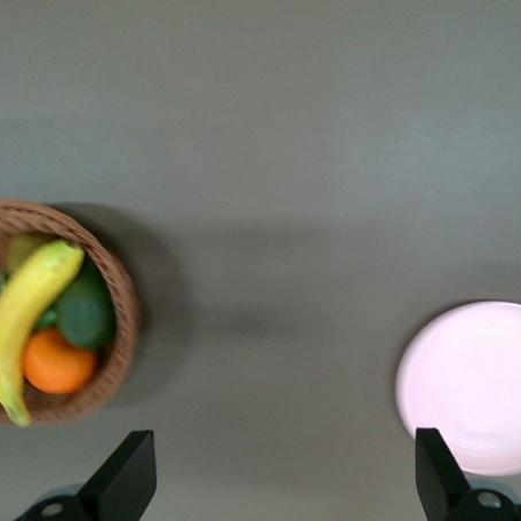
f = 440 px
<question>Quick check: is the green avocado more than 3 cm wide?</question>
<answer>yes</answer>
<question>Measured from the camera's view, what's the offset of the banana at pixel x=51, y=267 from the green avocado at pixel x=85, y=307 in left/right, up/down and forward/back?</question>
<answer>2.2 cm to the left, 4.0 cm up and 2.1 cm back</answer>
